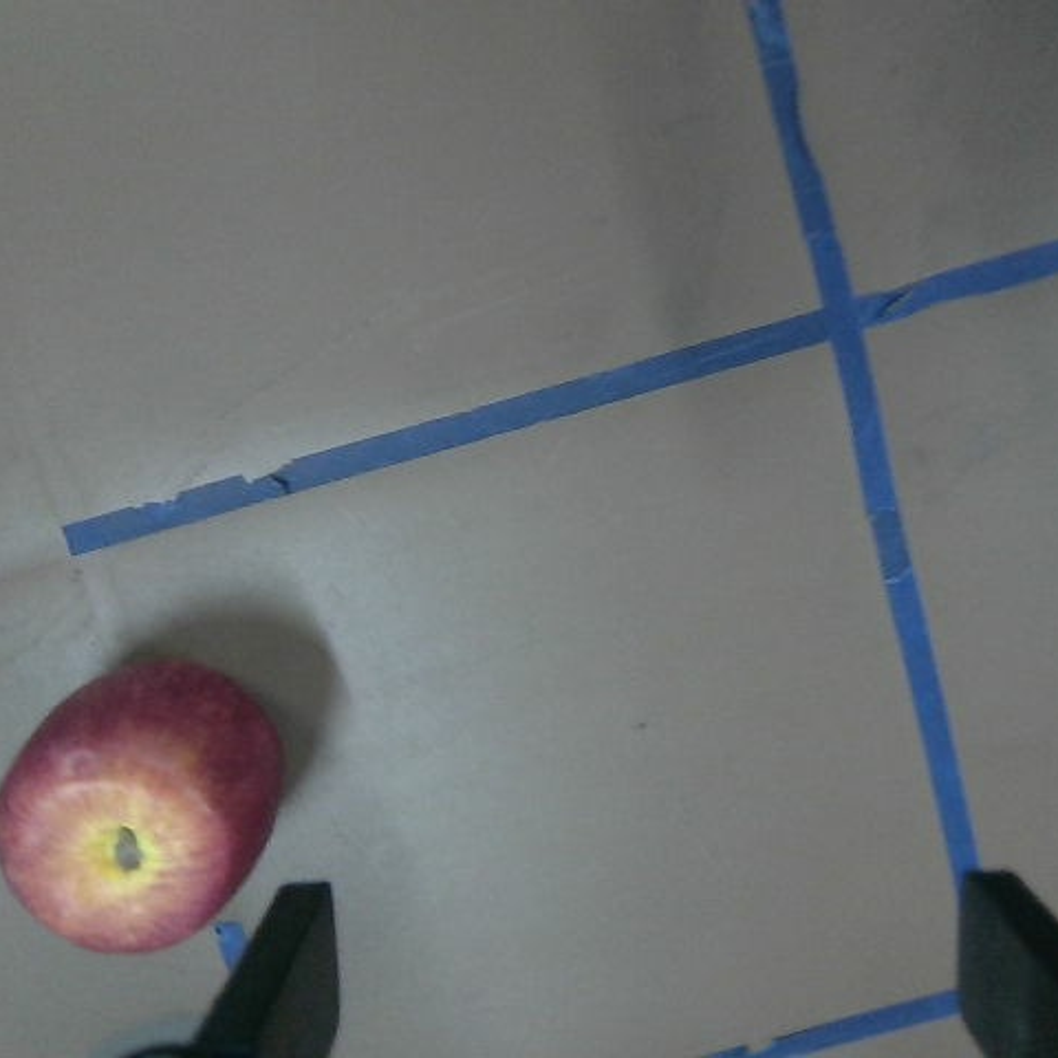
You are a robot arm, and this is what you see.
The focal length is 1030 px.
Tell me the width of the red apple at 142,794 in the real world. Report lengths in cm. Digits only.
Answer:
6.8
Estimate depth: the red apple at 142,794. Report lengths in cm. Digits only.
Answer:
26.8
